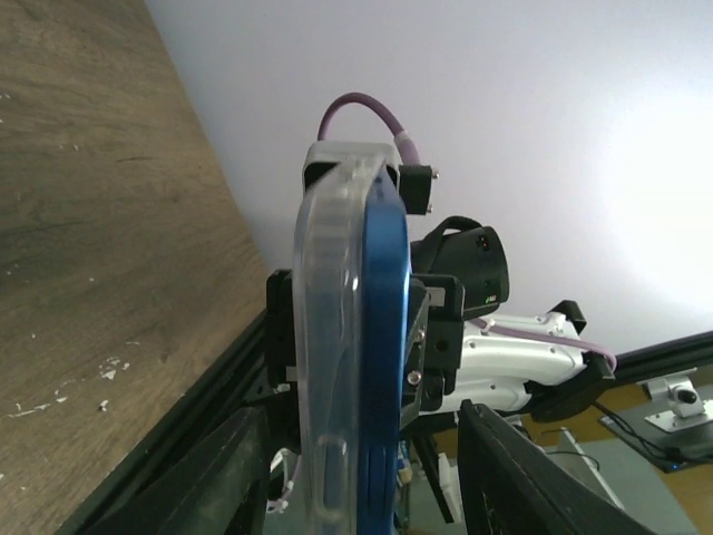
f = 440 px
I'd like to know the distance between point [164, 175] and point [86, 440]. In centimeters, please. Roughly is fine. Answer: 33 cm
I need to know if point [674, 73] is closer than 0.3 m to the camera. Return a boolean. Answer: false
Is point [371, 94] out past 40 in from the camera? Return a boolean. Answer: false
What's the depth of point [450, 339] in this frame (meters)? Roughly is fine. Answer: 0.23 m
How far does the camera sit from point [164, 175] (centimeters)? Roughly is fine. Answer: 55 cm
